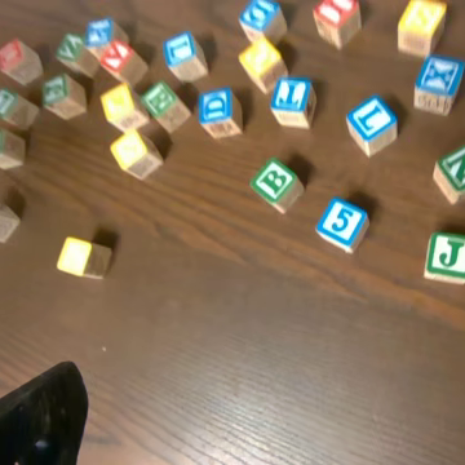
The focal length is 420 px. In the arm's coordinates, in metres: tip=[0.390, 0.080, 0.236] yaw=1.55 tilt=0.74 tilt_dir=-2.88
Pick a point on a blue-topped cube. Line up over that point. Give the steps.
Blue-topped cube: pixel (345, 221)
Where the gripper would land: (362, 360)
Gap right in the picture ~ -0.006 m
Gap up in the picture ~ 0.102 m
Picture right, in the arm's axes = (cos(yaw), sin(yaw)) = (cos(1.55), sin(1.55)) = (0.021, 1.000)
Picture up, in the arm's axes = (-sin(yaw), cos(yaw)) = (-1.000, 0.021)
Move = gap right * picture right + gap up * picture up = -0.006 * (0.021, 1.000) + 0.102 * (-1.000, 0.021) = (-0.102, -0.004) m
Goal = tip + move = (0.390, 0.080) + (-0.102, -0.004) = (0.288, 0.076) m
Length of the move = sqrt((-0.102)**2 + (-0.004)**2) = 0.102 m
Lined up already (within 0.02 m)? 0.102 >= 0.02, so no
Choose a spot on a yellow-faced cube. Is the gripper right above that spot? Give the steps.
Yellow-faced cube: pixel (262, 62)
Where the gripper would land: (362, 360)
Gap right in the picture ~ -0.073 m
Gap up in the picture ~ 0.253 m
Picture right, in the arm's axes = (cos(yaw), sin(yaw)) = (cos(1.55), sin(1.55)) = (0.021, 1.000)
Picture up, in the arm's axes = (-sin(yaw), cos(yaw)) = (-1.000, 0.021)
Move = gap right * picture right + gap up * picture up = -0.073 * (0.021, 1.000) + 0.253 * (-1.000, 0.021) = (-0.255, -0.068) m
Goal = tip + move = (0.390, 0.080) + (-0.255, -0.068) = (0.135, 0.012) m
Length of the move = sqrt((-0.255)**2 + (-0.068)**2) = 0.264 m
Lined up (within 0.02 m)? 0.264 >= 0.02, so no
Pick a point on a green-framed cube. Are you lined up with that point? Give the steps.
Green-framed cube: pixel (463, 172)
Where the gripper would land: (362, 360)
Gap right in the picture ~ 0.081 m
Gap up in the picture ~ 0.133 m
Picture right, in the arm's axes = (cos(yaw), sin(yaw)) = (cos(1.55), sin(1.55)) = (0.021, 1.000)
Picture up, in the arm's axes = (-sin(yaw), cos(yaw)) = (-1.000, 0.021)
Move = gap right * picture right + gap up * picture up = 0.081 * (0.021, 1.000) + 0.133 * (-1.000, 0.021) = (-0.131, 0.084) m
Goal = tip + move = (0.390, 0.080) + (-0.131, 0.084) = (0.259, 0.164) m
Length of the move = sqrt((-0.131)**2 + 0.084**2) = 0.156 m
Lined up (within 0.02 m)? 0.156 >= 0.02, so no
